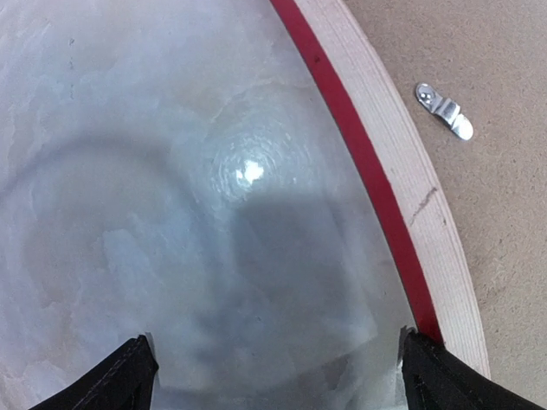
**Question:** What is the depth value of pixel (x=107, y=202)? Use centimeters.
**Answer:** 9.6

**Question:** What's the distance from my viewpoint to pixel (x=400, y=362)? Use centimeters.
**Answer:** 9.7

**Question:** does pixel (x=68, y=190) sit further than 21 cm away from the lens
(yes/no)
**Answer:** no

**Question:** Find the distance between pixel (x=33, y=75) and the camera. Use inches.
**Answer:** 3.8

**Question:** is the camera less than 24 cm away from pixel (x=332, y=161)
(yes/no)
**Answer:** yes

